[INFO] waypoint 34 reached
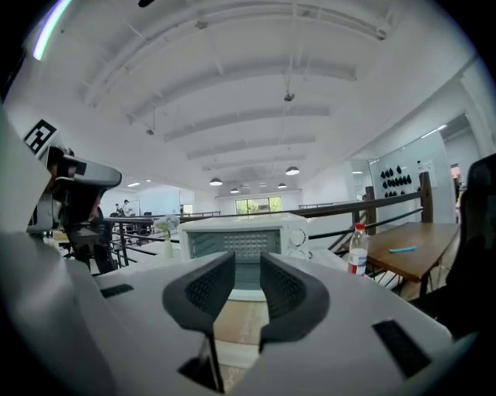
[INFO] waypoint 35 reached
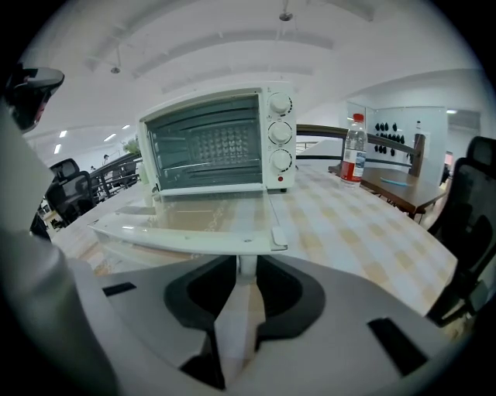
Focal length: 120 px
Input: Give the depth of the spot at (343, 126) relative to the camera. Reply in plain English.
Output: 2.62 m or so.
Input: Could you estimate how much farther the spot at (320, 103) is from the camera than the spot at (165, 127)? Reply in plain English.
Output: 2.61 m behind.
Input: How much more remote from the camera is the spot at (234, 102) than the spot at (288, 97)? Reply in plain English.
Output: Approximately 0.04 m.
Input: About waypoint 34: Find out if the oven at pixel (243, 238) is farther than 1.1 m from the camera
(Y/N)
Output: N
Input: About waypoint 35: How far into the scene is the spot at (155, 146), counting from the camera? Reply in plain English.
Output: Looks like 0.29 m.
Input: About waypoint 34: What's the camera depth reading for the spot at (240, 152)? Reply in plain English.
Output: The spot at (240, 152) sits about 4.85 m away.
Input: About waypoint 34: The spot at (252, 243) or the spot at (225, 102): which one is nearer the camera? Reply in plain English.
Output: The spot at (252, 243).
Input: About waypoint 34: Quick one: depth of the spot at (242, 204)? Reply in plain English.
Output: I'd say 6.49 m.
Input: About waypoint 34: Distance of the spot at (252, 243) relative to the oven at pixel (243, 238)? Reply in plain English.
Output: Around 0.05 m, point to point.
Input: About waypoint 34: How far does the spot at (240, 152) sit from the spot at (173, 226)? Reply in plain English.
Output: Close to 4.69 m.
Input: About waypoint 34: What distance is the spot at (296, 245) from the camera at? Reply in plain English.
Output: I'd say 0.31 m.
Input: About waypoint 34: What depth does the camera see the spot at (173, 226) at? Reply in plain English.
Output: 0.67 m, roughly.
